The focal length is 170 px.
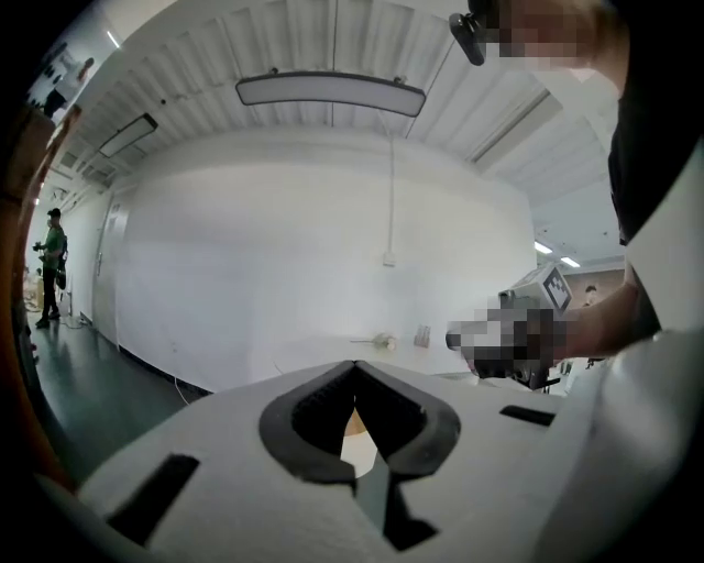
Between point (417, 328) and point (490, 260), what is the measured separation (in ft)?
3.358

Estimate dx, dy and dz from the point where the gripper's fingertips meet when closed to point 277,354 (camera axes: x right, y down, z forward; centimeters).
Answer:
(-35.3, 29.7, 58.6)

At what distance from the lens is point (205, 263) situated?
1088mm

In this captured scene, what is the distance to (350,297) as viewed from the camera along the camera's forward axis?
1.172m

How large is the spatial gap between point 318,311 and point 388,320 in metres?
0.516

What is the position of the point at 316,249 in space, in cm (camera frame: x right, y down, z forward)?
(-25.9, -22.4, 117.8)

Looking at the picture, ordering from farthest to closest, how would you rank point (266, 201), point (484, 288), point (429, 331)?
point (484, 288), point (266, 201), point (429, 331)

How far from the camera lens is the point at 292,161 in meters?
1.214

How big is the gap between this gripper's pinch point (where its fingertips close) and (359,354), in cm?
80.9

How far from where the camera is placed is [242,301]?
43.24 inches

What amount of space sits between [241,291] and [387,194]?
1.392 metres

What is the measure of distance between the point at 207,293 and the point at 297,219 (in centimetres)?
93.9

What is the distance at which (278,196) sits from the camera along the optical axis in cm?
118.2

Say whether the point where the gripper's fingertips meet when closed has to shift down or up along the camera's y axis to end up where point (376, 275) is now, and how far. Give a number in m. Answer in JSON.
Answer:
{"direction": "up", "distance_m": 0.085}

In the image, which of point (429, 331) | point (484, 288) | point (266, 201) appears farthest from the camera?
point (484, 288)

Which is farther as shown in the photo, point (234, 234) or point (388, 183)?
point (388, 183)

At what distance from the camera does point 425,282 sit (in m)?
1.242

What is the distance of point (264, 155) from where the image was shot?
3.922 feet

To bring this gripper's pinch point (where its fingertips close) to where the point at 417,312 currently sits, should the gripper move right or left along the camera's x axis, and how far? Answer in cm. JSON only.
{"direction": "right", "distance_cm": 49.8}

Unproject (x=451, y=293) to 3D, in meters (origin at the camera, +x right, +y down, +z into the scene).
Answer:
(0.833, 0.111, 1.260)

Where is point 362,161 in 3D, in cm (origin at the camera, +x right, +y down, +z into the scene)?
(9.3, -104.8, 127.5)

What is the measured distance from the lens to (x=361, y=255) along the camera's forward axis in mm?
1206

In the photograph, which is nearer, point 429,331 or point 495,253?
point 429,331

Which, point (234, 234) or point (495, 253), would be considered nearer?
point (234, 234)

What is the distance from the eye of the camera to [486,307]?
1.291 meters

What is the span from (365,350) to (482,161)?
2240 mm

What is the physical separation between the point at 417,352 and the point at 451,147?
2042 mm
